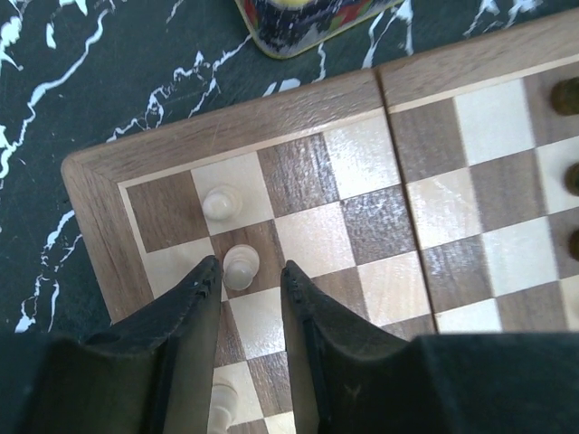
nearer of the spot at pixel (577, 404) and the spot at pixel (516, 108) ... the spot at pixel (577, 404)
the spot at pixel (557, 193) depth ... 18 cm
the spot at pixel (204, 29) observed depth ... 19 cm
estimated depth of the spot at pixel (291, 109) ... 17 cm
sensor-to-spot at pixel (43, 39) distance ... 18 cm
